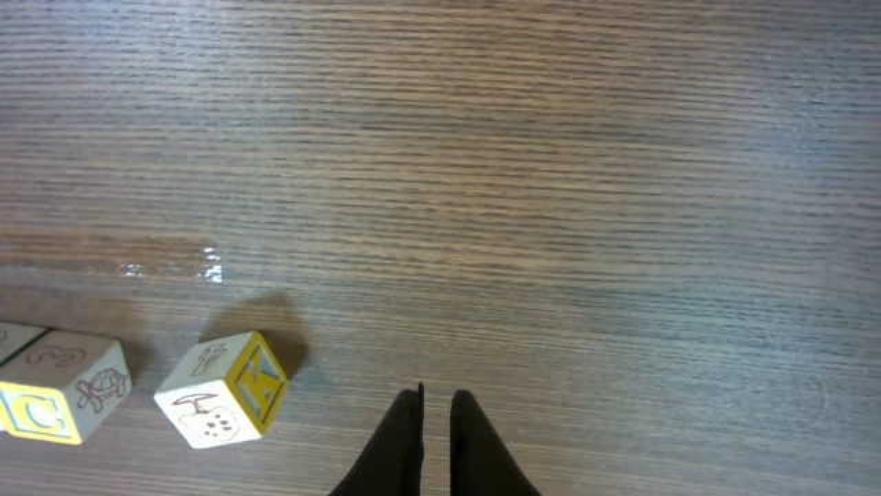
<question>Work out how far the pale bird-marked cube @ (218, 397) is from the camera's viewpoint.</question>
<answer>Around 15.4 cm.</answer>
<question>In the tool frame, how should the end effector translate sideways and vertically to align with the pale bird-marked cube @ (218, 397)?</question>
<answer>Shift 7.6 cm left and 4.0 cm down.</answer>
